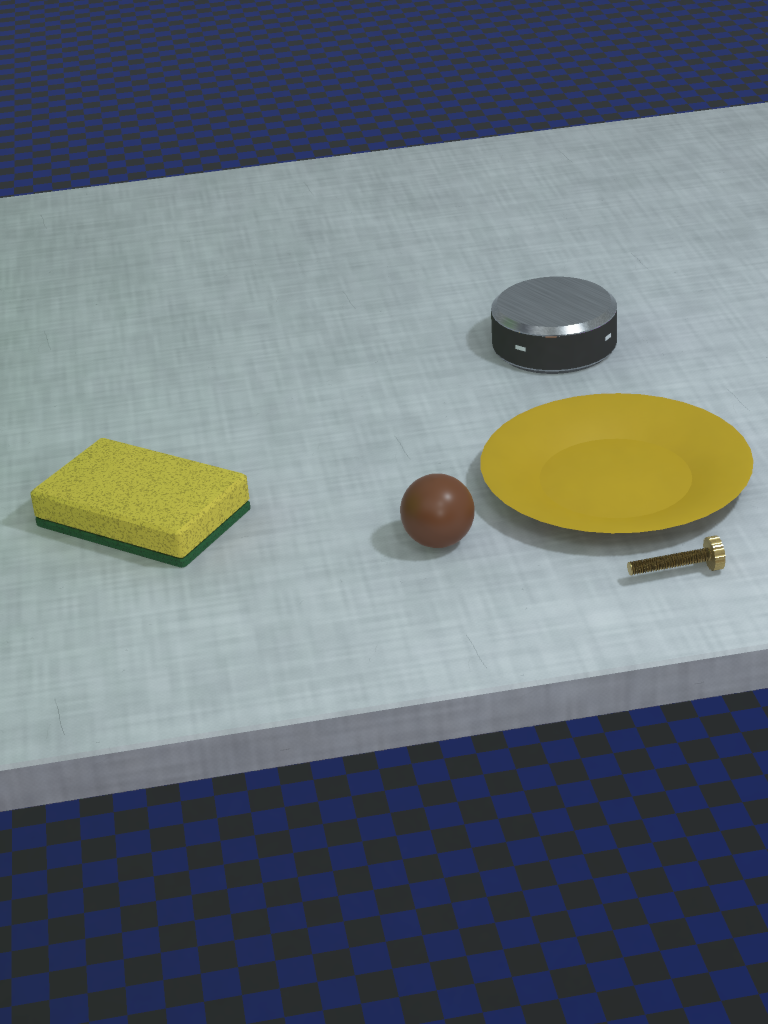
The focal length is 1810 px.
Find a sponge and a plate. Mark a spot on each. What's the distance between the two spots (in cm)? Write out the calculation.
Sponge: at (141, 501), depth ≈ 106.1 cm
Plate: at (616, 463), depth ≈ 110.4 cm
Offset across the image ≈ 28.4 cm
Depth offset = 110.4 - 106.1 = 4.3 cm
Distance = √(offset across the image² + depth offset²) = √(28.4² + 4.3²) = 28.7 cm
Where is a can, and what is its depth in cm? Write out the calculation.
Position in the image: (554, 325)
Edge pixels: (491, 325), (616, 325)
Size in the image = 616 - 491 = 125 px
Actual size ≈ 8.3 cm
Depth = focal length · actual size / size in the image = 1810 · 8.3 / 125 = 120.2 cm
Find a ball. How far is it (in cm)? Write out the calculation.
Position in the image: (437, 510)
Edge pixels: (437, 473), (437, 547)
Size in the image = 547 - 473 = 74 px
Actual size ≈ 4.2 cm
Depth = focal length · actual size / size in the image = 1810 · 4.2 / 74 = 102.7 cm
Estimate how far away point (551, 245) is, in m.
1.386
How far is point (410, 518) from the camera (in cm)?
102.5
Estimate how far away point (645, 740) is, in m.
1.847
